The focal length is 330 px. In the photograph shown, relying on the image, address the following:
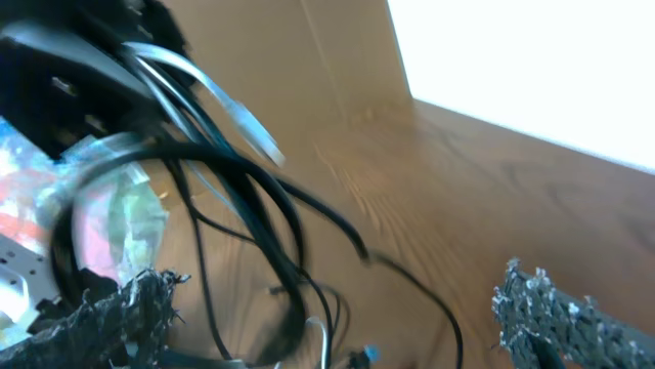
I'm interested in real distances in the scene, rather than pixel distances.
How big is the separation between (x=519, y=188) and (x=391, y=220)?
203mm

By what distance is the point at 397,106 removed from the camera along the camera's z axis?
0.998 m

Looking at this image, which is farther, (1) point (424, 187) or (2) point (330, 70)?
(2) point (330, 70)

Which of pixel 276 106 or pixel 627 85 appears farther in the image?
pixel 276 106

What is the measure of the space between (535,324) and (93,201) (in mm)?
1083

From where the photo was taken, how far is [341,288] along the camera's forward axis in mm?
471

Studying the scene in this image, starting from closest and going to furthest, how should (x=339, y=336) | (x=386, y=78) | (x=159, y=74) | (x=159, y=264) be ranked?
(x=159, y=74) → (x=339, y=336) → (x=159, y=264) → (x=386, y=78)

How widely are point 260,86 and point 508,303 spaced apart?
2.937 feet

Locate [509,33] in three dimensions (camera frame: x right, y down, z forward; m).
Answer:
(0.322, -0.259, 0.573)

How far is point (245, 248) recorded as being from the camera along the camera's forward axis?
0.647m

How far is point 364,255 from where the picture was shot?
509mm

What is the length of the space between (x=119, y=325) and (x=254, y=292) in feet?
1.592

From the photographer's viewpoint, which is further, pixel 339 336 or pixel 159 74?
pixel 339 336

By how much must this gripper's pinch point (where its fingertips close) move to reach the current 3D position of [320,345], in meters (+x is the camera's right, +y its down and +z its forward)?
(-0.004, 0.165, 0.311)

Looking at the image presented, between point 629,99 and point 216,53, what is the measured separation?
82.5cm

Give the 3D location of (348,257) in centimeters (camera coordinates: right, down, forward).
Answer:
(3.8, 11.7, 51.9)

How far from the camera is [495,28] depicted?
59.6cm

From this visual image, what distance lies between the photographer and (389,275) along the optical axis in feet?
1.515

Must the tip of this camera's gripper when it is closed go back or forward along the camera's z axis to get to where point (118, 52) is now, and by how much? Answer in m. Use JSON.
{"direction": "forward", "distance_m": 0.048}

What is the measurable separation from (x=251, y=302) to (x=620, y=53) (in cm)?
61.0

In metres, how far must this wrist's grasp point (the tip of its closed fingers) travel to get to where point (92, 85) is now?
0.143

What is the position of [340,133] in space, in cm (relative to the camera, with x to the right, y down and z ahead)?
(4.6, -14.2, 96.9)

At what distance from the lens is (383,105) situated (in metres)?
1.019

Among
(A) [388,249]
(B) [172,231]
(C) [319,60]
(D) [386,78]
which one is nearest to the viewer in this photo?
(A) [388,249]

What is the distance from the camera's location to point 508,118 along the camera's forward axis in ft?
2.187

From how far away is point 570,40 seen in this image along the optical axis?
0.474m

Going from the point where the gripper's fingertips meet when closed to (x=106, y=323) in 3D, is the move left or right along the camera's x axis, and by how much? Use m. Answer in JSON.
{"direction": "left", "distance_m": 0.046}
